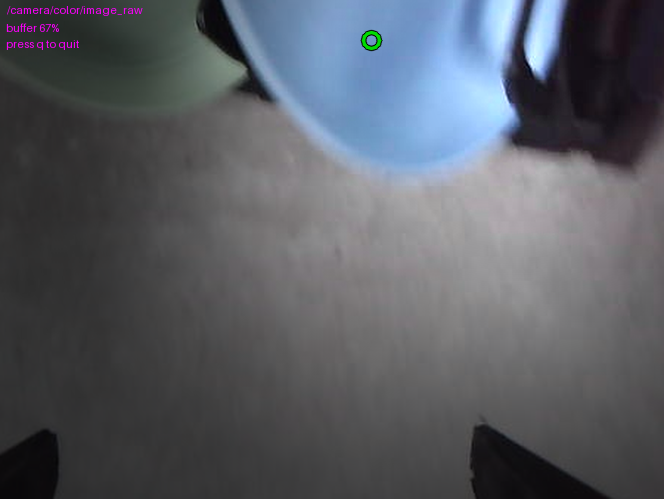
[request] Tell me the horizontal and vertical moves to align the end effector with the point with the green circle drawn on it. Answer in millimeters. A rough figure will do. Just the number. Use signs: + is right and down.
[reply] (40, -69)
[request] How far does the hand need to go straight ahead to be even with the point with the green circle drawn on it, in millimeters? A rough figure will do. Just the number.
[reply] 165
